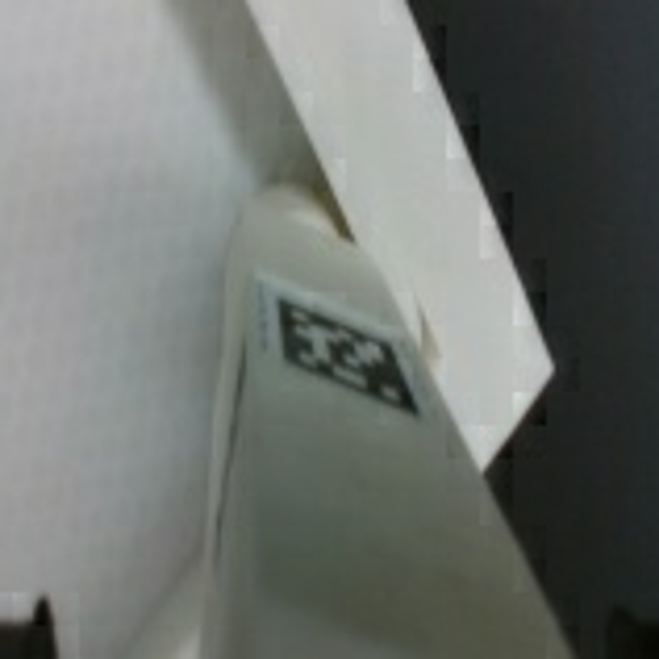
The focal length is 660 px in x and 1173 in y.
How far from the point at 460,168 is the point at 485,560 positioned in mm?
94

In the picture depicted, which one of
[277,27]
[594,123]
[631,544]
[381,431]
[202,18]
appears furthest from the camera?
[631,544]

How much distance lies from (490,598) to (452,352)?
3.88 inches

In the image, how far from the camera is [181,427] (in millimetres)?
185

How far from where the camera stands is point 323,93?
0.492 ft

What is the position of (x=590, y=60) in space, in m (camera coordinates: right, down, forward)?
(0.071, -0.041, 0.186)

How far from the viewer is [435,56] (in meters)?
0.179

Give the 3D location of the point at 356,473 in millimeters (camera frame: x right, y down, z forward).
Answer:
(3, 9, 75)

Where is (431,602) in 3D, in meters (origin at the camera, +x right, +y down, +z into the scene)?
(0.009, 0.014, 0.062)

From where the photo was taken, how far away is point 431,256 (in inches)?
6.26

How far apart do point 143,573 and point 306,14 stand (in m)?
0.103

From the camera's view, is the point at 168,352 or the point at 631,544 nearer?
the point at 168,352

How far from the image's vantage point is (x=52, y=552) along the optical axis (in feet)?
0.607

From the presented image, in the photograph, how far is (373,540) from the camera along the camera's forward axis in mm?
66

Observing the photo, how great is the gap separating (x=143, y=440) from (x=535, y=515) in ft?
0.386

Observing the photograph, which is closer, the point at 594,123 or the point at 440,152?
the point at 440,152

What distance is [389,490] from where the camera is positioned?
0.247 ft

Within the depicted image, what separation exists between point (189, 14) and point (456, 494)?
0.381ft

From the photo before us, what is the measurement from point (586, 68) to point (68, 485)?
15.8cm

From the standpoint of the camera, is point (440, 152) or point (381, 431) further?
point (440, 152)

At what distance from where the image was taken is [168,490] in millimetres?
188

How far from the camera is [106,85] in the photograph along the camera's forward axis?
167 millimetres

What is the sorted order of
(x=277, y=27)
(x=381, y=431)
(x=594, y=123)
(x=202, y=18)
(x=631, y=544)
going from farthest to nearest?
(x=631, y=544), (x=594, y=123), (x=202, y=18), (x=277, y=27), (x=381, y=431)
